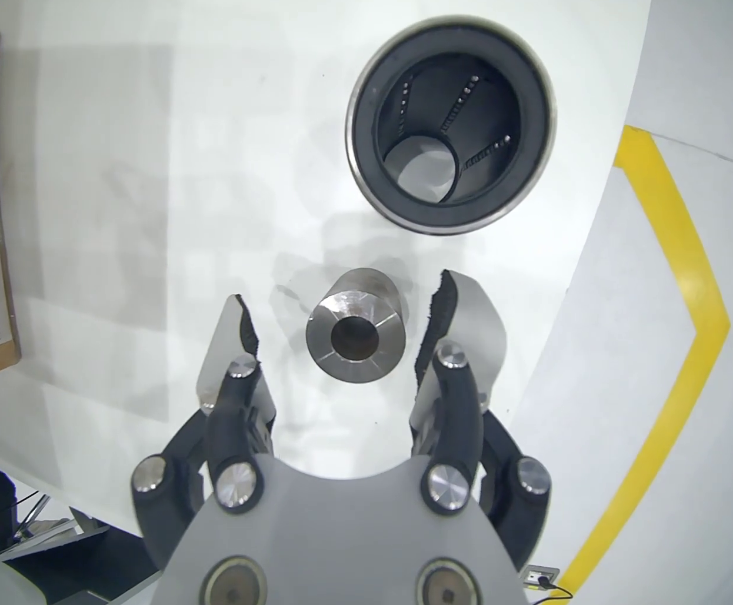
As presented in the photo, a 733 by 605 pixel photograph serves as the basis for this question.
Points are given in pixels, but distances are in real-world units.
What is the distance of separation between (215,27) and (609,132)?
0.188 m

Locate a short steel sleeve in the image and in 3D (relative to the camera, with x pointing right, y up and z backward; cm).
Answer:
(354,341), at (-0.6, -1.5, -10.6)

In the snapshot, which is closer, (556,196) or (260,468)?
(260,468)

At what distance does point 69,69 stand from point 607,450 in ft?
4.099

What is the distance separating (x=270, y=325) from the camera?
159 millimetres

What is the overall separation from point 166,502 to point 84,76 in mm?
216

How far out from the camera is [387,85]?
6.5 cm

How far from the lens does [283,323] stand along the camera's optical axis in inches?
6.22

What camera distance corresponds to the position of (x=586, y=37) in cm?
10.3

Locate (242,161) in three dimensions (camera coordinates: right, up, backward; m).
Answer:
(-0.063, 0.071, -0.134)

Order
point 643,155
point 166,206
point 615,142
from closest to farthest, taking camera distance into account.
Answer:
1. point 615,142
2. point 166,206
3. point 643,155

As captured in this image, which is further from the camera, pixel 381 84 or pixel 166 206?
pixel 166 206

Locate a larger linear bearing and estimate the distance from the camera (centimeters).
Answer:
(453, 128), 10.1 centimeters

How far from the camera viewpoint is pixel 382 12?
10.9 cm

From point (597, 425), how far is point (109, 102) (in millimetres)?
1139

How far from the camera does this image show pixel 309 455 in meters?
0.184

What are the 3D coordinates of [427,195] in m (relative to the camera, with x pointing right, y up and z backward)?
(0.028, 0.050, -0.131)

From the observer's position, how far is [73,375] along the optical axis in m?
0.186

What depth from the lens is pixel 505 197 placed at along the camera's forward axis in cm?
6.8
